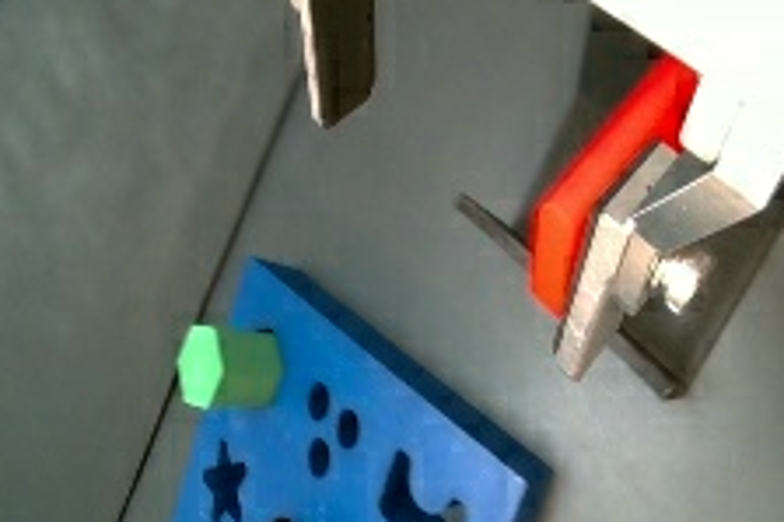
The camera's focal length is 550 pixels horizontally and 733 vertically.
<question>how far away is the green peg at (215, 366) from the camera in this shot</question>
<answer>About 324 mm from the camera.</answer>
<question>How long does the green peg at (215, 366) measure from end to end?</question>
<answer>It comes to about 62 mm.</answer>
